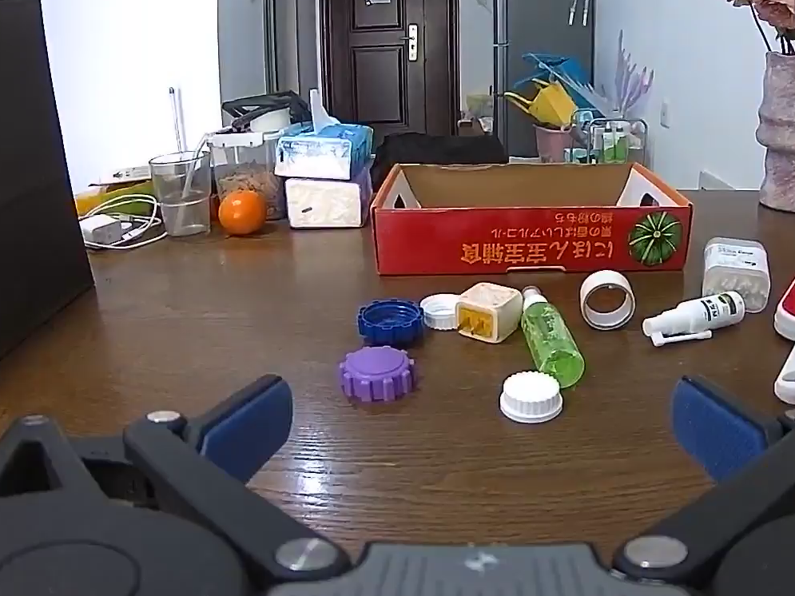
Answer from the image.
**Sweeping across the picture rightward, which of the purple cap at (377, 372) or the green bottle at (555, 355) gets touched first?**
the purple cap

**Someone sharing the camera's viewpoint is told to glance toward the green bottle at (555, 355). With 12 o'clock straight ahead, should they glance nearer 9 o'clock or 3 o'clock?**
3 o'clock

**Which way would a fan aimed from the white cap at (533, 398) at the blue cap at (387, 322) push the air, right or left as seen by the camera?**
left

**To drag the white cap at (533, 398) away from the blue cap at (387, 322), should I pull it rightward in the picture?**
yes

